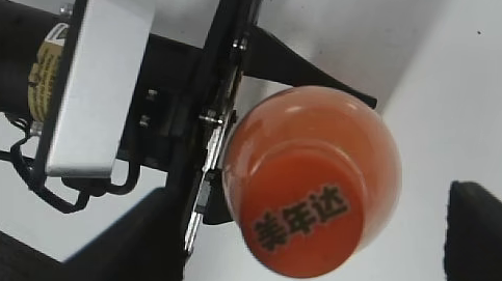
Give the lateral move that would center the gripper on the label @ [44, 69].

left: 12.4 cm

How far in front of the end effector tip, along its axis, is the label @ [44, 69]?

around 13.0 cm

